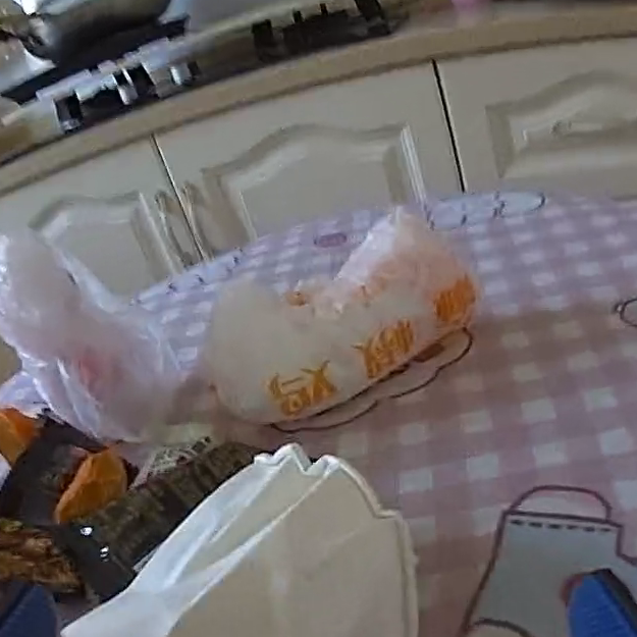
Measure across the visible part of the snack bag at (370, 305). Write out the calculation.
Real size ≈ 11.7 cm
Opposite edges: (207, 376), (464, 265)
Size in pixels = √((464 - 207)² + (376 - 265)²) = 280 px
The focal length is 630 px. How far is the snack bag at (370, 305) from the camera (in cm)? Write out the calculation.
Depth = focal length × real size / size in pixels = 630 × 11.7 / 280 = 26.3 cm
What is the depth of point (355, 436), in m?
0.25
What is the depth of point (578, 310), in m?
0.27
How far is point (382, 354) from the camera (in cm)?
24.9
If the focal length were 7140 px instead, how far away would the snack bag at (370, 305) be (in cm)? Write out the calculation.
Depth = focal length × real size / size in pixels = 7140 × 11.7 / 280 = 298.4 cm
